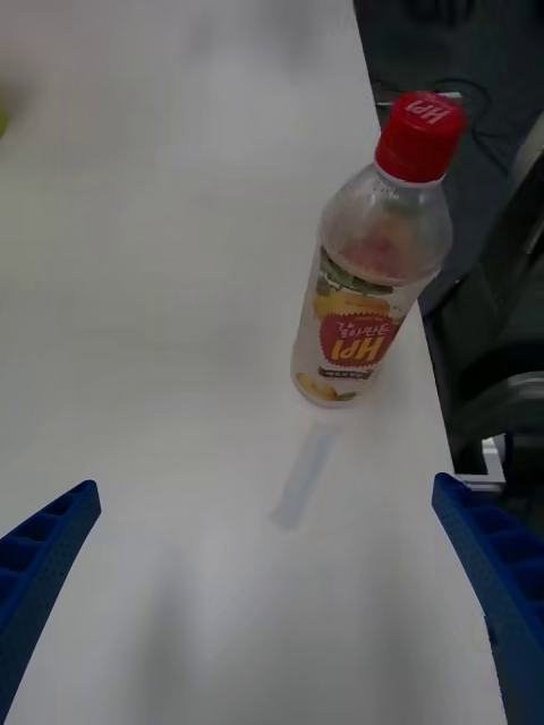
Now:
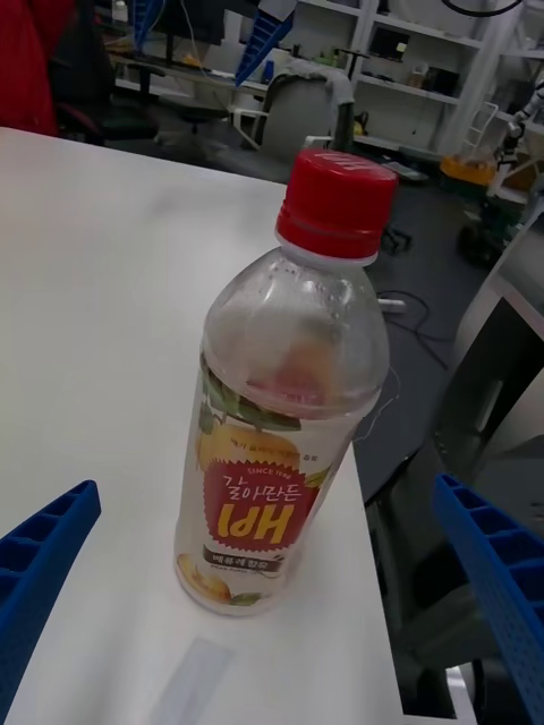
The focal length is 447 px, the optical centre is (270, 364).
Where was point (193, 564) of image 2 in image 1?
[310, 378]
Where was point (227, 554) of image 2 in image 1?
[336, 370]
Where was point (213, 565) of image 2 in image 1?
[326, 378]
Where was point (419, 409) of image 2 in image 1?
[472, 221]
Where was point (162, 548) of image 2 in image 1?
[282, 370]
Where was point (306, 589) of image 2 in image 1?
[384, 389]
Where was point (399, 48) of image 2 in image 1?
out of view
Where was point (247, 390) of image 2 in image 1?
[358, 272]
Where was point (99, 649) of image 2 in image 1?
[258, 430]
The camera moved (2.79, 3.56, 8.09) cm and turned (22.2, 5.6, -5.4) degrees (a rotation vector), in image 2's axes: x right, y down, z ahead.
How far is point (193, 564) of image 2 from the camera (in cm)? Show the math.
Match in image 1: (310, 378)
Lens distortion: small
With the camera's turn undone = (310, 378) rotated by (-22.2, -5.6, 5.4) degrees = (257, 564)
Shift in x = 257 - 193 = 64 px
Pixels from centre = 257 - 270 = -13 px
Depth = (focal length · move right - pixels from centre · move ahead) / shift = (447 · 2.79 - (-13) · 8.09) / 64 = (1247.13 - (-105.17)) / 64 = 1352.3 / 64 = 21.1 cm
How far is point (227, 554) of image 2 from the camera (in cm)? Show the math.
Match in image 1: (336, 370)
Lens distortion: small
With the camera's turn undone = (336, 370) rotated by (-22.2, -5.6, 5.4) degrees = (286, 557)
Shift in x = 286 - 227 = 59 px
Pixels from centre = 286 - 270 = 16 px
Depth = (focal length · move right - pixels from centre · move ahead) / shift = (447 · 2.79 - 16 · 8.09) / 59 = (1247.13 - 129.44) / 59 = 1117.69 / 59 = 18.9 cm
